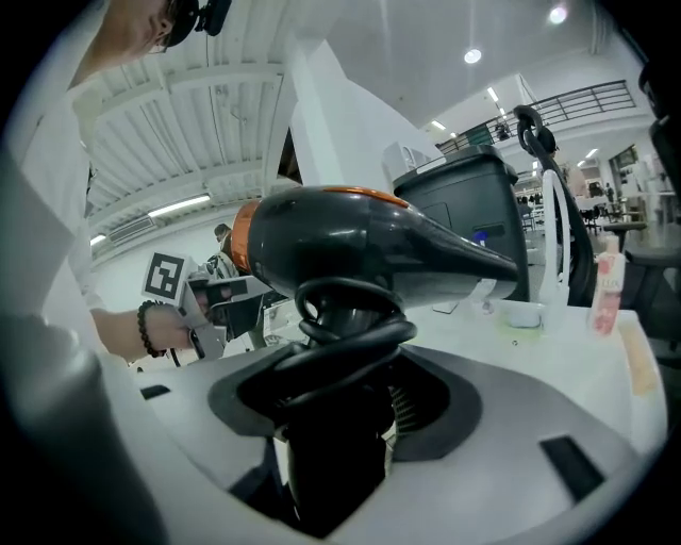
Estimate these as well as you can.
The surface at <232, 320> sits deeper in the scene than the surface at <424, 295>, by 11 cm.
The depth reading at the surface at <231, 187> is 288 cm.
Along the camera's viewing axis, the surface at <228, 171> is 220 cm out.
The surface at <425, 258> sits 8 cm from the camera.
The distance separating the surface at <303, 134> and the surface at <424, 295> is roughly 194 cm.
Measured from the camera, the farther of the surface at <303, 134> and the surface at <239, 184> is the surface at <239, 184>.
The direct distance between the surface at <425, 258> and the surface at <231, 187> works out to 412 cm.
